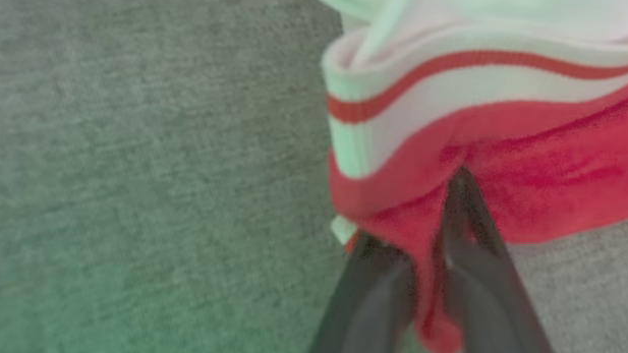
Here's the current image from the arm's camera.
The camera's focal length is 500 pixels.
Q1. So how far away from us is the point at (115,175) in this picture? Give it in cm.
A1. roughly 8.8cm

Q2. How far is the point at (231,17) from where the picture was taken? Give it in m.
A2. roughly 0.086m

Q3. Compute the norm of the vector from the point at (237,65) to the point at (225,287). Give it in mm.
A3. roughly 37mm

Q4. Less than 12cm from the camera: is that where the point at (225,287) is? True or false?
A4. true

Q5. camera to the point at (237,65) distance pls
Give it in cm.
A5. roughly 8.7cm

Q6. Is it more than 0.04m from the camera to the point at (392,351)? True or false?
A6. true

